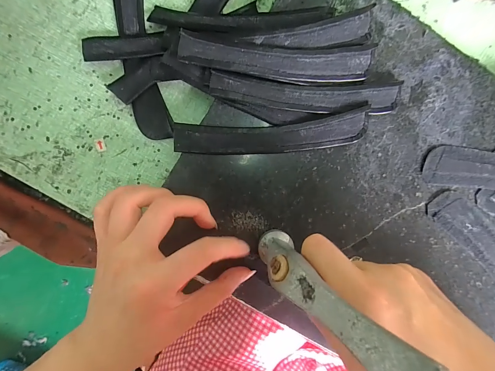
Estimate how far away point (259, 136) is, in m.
0.220
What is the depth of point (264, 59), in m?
0.210
